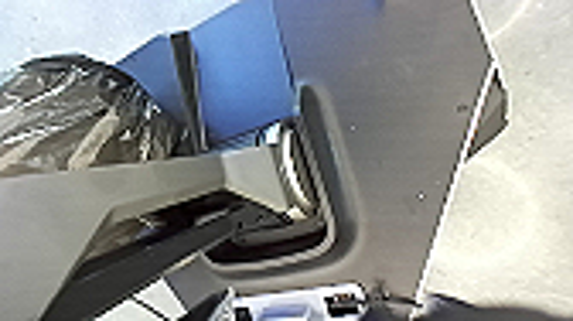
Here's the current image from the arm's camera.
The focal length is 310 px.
What distance separates the surface at <179, 39> from the surface at <22, 155>, in millimetres? -> 327
Need depth of the surface at <339, 268> from the camera. Use millimetres. -> 392
How far away does the surface at <223, 15> sit from the point where this was shot, in millimetres? -> 485
Where along the depth axis is the surface at <151, 52>, counting from the camera, in millimetres? -> 519
What is the direct line distance between the surface at <28, 186> and the surface at <110, 73>, in millimetres? -> 260
Which is at a greater distance from the camera, the surface at <179, 39> or the surface at <22, 155>? -> surface at <179, 39>
